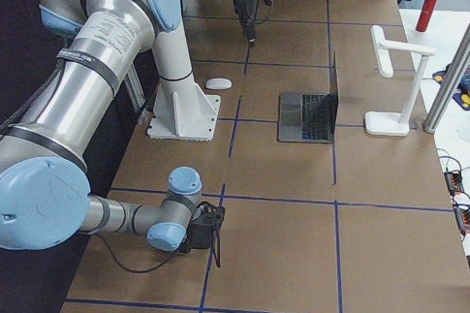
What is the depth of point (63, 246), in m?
1.190
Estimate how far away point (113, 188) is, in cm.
126.9
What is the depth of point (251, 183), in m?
1.285
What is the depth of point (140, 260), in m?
1.116
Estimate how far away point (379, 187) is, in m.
1.275
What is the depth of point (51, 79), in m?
0.478
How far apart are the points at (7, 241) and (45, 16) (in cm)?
45.4
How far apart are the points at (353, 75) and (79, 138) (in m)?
1.437
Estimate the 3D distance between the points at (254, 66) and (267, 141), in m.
0.513
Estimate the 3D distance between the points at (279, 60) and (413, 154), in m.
0.797
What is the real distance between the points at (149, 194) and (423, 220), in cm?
94.1
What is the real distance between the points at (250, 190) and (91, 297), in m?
0.600
